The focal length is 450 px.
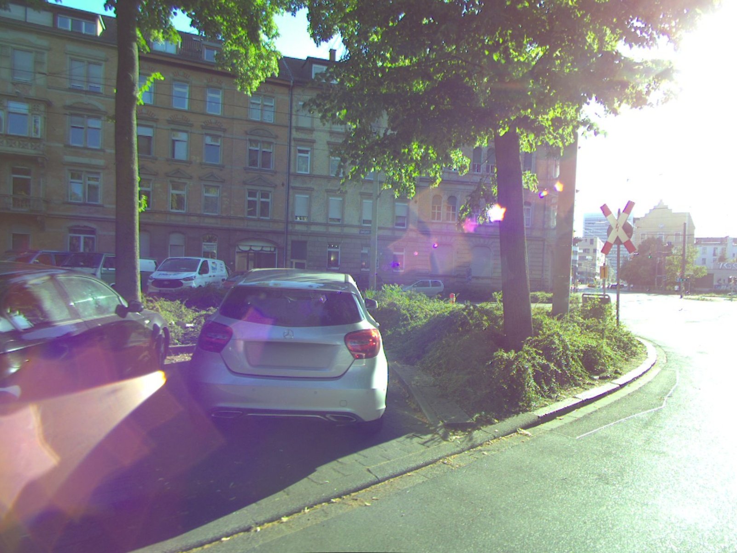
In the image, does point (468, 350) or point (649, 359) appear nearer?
point (468, 350)

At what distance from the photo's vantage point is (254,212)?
3439 centimetres

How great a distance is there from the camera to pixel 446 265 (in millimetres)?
39500

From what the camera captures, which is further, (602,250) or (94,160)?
(94,160)

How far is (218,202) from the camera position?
3329 cm

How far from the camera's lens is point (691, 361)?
887cm

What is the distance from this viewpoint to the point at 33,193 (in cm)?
2782

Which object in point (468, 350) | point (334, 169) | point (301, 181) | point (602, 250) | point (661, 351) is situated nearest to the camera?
point (468, 350)

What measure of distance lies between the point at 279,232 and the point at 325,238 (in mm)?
3657

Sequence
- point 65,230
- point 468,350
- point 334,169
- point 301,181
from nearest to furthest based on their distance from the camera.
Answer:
1. point 468,350
2. point 334,169
3. point 65,230
4. point 301,181

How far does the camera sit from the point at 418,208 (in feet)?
127

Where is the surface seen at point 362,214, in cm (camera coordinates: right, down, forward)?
(-51, -484, 3716)

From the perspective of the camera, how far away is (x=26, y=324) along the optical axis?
3062 millimetres

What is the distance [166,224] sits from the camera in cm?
3189

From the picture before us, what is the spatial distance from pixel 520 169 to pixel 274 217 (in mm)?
28994

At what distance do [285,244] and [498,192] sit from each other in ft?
98.6

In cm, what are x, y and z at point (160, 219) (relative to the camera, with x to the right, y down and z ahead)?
(-1474, -389, 3170)

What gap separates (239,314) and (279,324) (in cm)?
34

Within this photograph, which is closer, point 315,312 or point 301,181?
point 315,312

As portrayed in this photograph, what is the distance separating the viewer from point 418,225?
127ft

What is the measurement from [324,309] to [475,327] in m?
3.02

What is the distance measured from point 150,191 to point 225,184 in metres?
5.12

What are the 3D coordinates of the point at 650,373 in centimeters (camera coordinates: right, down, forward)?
(464, 154, 759)
